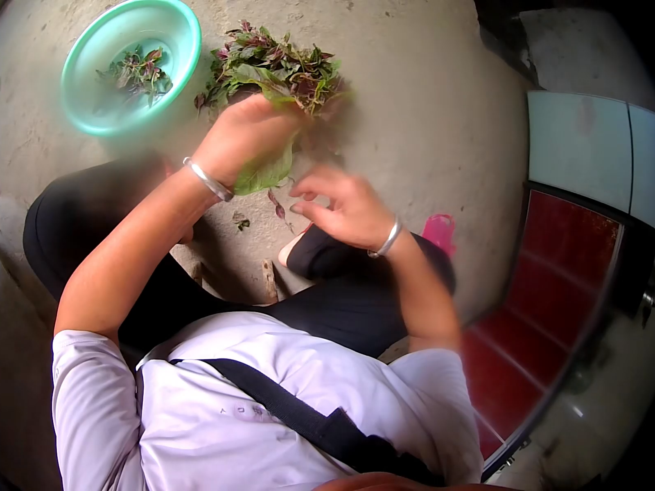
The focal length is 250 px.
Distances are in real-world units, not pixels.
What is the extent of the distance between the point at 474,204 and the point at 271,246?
0.913 m

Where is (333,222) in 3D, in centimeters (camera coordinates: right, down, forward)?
(0.7, -2.4, 26.0)

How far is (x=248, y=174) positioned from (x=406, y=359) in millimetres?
297

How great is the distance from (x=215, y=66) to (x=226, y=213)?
38.4 cm

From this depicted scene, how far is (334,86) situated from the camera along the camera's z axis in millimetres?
528

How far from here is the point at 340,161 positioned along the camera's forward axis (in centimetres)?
67.0

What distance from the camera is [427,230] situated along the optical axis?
87.5cm

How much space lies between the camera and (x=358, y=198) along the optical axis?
24.8cm

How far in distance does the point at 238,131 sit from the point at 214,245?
1.658ft

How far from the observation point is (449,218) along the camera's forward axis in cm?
94.8

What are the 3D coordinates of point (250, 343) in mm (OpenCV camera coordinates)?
(-76, 101, 234)

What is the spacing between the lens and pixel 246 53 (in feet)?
1.249

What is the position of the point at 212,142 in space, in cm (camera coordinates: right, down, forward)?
(-9.2, -8.5, 17.8)

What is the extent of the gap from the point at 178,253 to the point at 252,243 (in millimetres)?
206

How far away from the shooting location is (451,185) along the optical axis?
91.1 cm

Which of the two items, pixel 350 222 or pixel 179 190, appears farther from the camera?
pixel 350 222

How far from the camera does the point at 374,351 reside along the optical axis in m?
0.445

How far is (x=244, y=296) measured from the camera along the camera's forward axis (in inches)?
27.74

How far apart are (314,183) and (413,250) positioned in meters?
0.132
